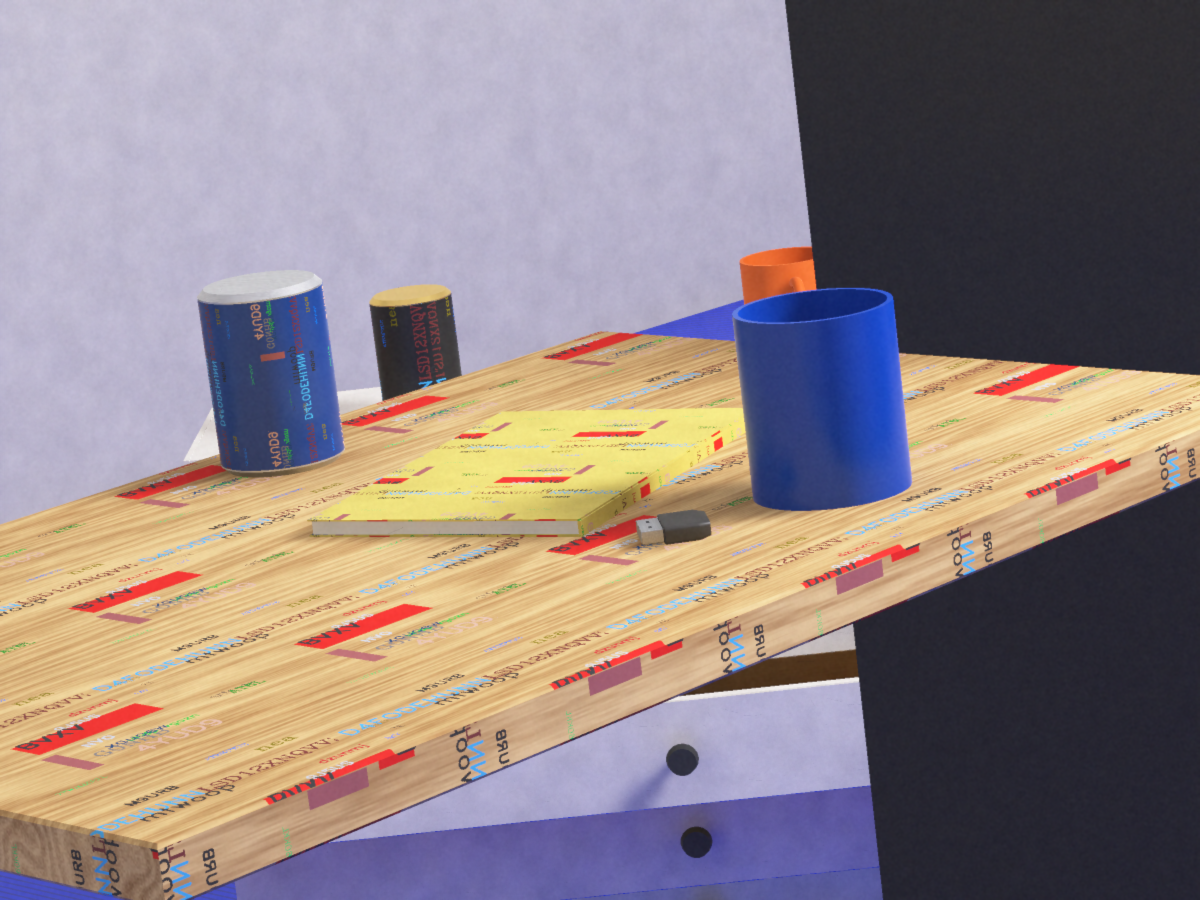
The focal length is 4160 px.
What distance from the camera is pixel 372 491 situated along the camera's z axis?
232.9 cm

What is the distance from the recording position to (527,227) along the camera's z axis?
6.436 m

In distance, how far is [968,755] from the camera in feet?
9.592

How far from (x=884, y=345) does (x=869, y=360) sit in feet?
0.046

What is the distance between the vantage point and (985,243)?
2798mm

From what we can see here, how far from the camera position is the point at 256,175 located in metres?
6.064

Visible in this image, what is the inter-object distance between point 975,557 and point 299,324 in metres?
0.473

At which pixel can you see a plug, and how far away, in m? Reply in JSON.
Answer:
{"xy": [674, 527], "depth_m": 2.170}

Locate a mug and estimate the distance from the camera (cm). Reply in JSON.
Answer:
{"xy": [822, 399], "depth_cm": 219.1}

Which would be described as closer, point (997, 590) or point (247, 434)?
point (247, 434)

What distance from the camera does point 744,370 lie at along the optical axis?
7.269 ft

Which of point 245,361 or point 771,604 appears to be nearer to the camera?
point 771,604

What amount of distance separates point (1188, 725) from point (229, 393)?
73.3cm

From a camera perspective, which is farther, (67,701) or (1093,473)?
(1093,473)

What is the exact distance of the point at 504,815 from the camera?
3546 mm

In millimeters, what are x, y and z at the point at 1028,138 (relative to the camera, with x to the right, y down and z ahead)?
(283, -206, 2751)

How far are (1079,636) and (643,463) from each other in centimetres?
60.3

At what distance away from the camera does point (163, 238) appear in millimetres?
5958

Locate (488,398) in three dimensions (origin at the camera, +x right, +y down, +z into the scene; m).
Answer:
(-0.069, -0.032, 2.582)
